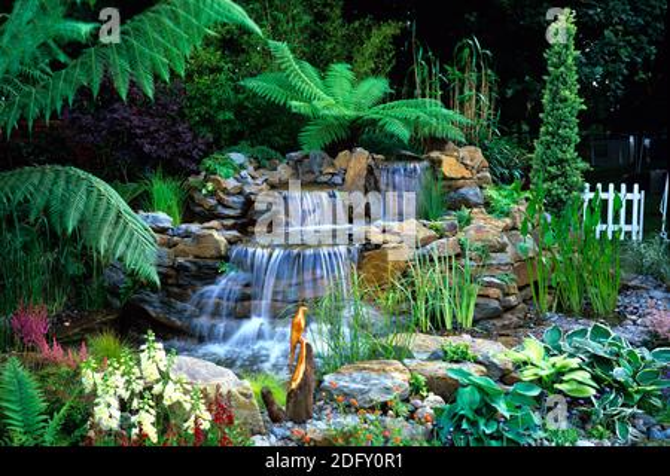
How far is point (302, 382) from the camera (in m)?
3.523
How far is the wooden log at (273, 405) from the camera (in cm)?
352.0
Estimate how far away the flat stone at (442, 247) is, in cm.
565.2
